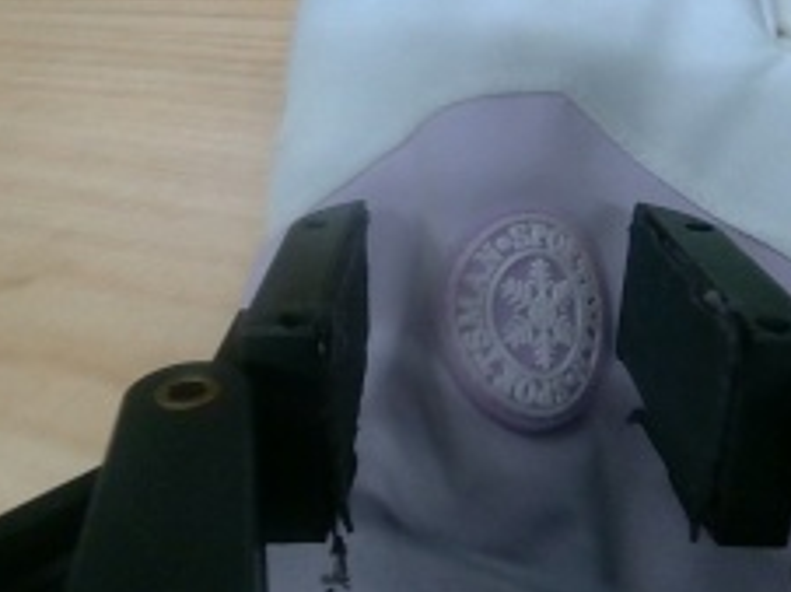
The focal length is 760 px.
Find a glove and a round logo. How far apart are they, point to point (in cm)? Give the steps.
Glove: at (596, 33), depth ≈ 10.7 cm
Round logo: at (523, 324), depth ≈ 10.1 cm
Offset in the image plane ≈ 4.2 cm
Depth offset = 10.7 - 10.1 = 0.6 cm
Total distance = √(offset in the image plane² + depth offset²) = √(4.2² + 0.6²) = 4.2 cm
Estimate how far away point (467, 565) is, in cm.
9.6
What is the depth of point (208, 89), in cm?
17.3
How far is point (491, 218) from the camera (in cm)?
10.5
